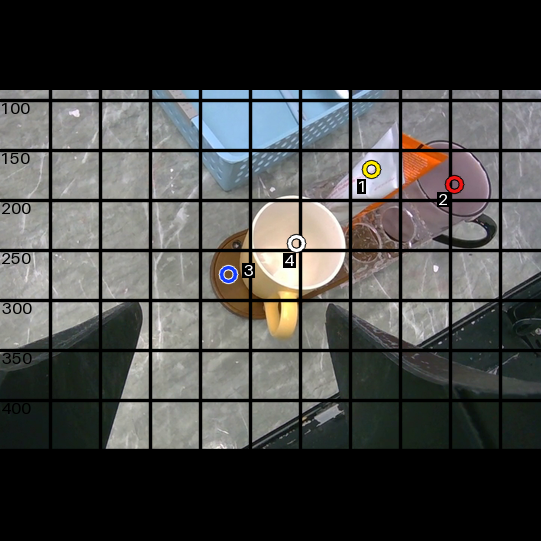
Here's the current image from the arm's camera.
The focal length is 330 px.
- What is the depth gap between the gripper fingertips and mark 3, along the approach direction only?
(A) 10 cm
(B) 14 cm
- (B) 14 cm
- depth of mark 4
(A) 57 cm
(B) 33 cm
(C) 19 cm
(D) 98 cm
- (B) 33 cm
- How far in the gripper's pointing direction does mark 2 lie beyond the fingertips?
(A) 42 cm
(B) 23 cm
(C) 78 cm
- (B) 23 cm
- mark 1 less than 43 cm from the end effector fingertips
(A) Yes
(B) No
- (A) Yes
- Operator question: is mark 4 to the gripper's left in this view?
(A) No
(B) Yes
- (A) No
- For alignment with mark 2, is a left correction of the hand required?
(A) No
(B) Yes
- (A) No
